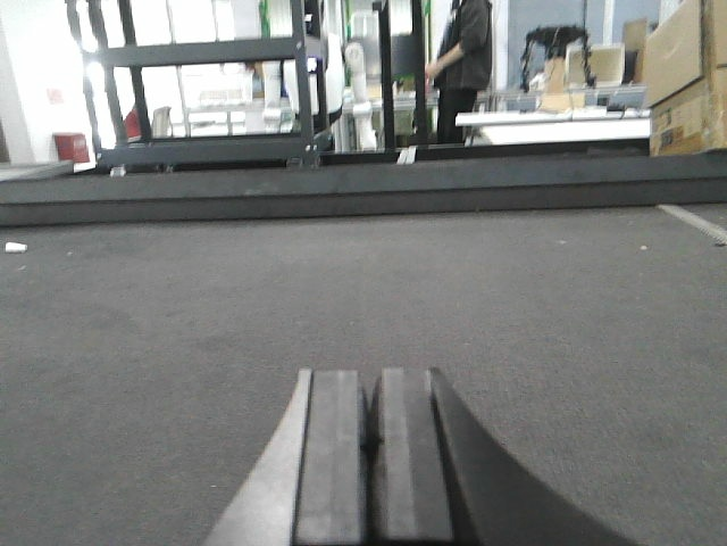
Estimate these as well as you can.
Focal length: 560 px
Measured from the camera, the spot at [571, 196] is 34.6 inches away.
Of the spot at [709, 57] and the spot at [128, 34], the more remote from the camera is the spot at [128, 34].
The spot at [172, 307] appears at a camera distance of 24.0 inches.
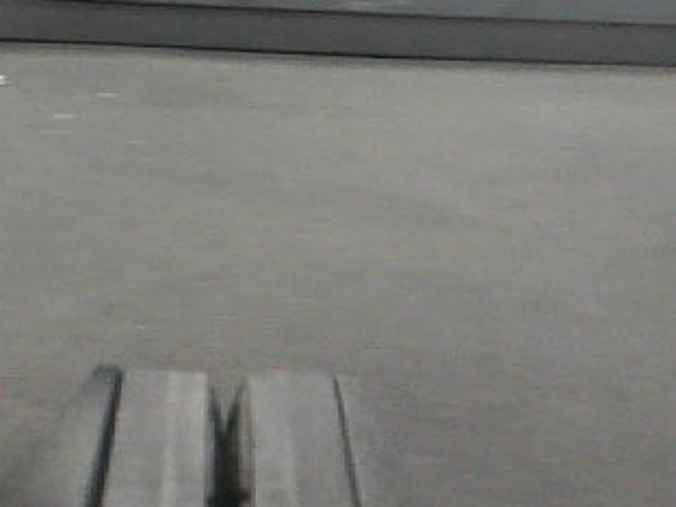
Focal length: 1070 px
Measured from the camera, the spot at [534, 83] is 37.8 inches away.
Of the spot at [321, 53] and the spot at [9, 462], the more remote from the camera is the spot at [321, 53].
The spot at [146, 152] appears at a camera distance of 26.9 inches.
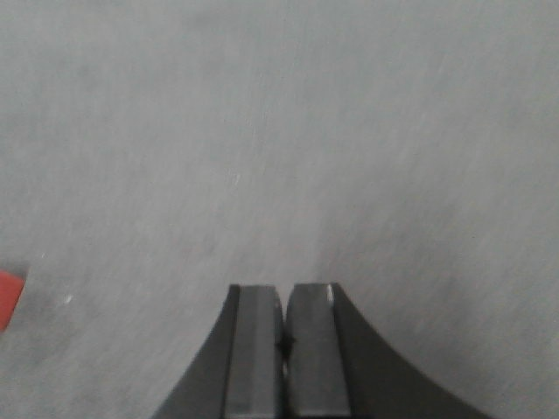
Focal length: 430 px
Measured from the camera, the spot at [499, 216] is 10.7 inches away.
Of the spot at [93, 43] and the spot at [402, 319], the more remote from the camera is the spot at [93, 43].
The spot at [206, 129] appears at a camera distance of 13.6 inches.
